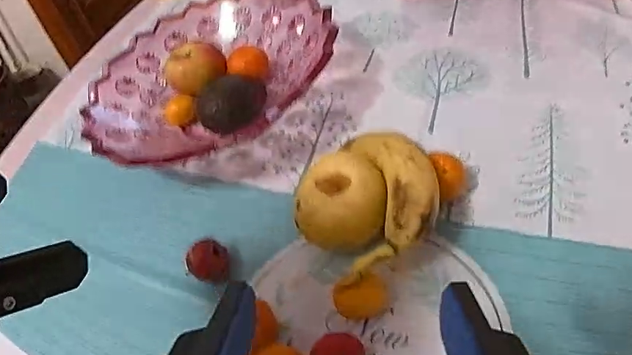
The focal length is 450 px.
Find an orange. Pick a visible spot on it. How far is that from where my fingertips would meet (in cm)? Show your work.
Where the fingertips would meet: pixel (351, 297), depth: about 12.9 cm
Orange: pixel (449, 168), depth: about 32.5 cm
Ahead = object depth - fingertip depth = 32.5 - 12.9 = 19.6 cm
Right of the fingertips: about 7.4 cm
Down from the fingertips: about -4.1 cm
Total distance = sqrt(ahead^2 + right^2 + down^2) = sqrt(19.6^2 + 7.4^2 + (-4.1)^2) = 21.3 cm
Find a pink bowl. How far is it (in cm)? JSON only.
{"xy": [286, 22], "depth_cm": 47.6}
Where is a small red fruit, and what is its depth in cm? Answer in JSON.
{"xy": [339, 353], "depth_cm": 25.9}
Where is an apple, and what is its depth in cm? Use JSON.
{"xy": [192, 65], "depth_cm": 43.6}
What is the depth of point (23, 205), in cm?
43.6
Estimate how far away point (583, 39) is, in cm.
44.5
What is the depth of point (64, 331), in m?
0.323
